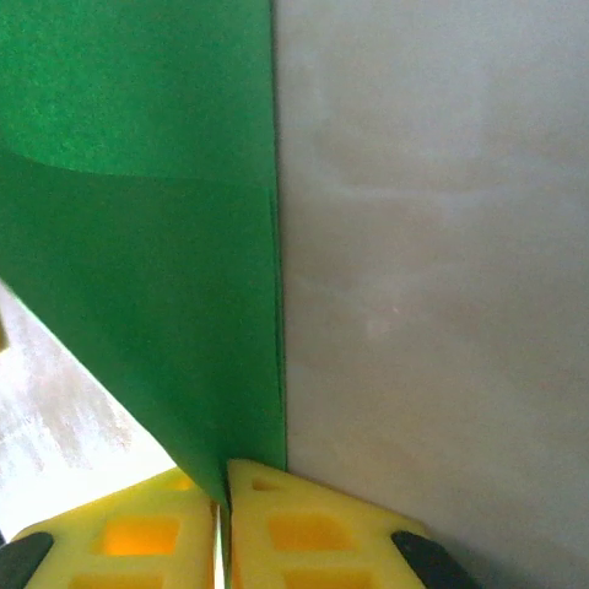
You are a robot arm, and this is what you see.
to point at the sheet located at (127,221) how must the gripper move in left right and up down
1 cm to the left, then 5 cm up.
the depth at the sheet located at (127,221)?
Roughly 7 cm.
